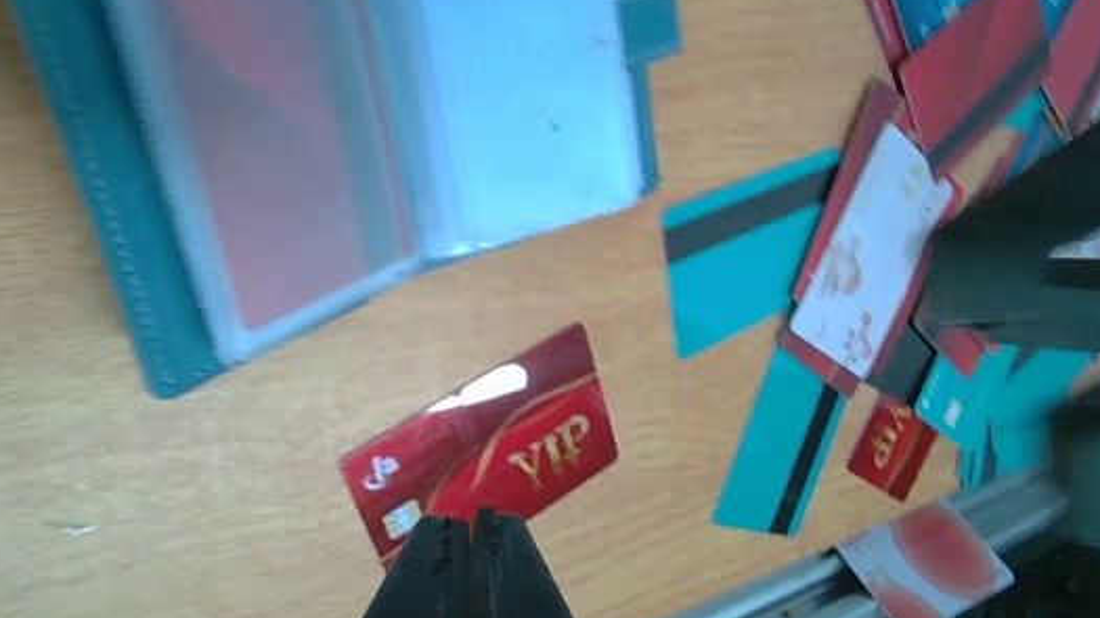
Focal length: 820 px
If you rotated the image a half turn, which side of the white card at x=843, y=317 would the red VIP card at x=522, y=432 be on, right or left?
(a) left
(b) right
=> b
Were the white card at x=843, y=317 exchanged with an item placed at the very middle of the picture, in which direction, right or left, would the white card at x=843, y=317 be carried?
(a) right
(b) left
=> b
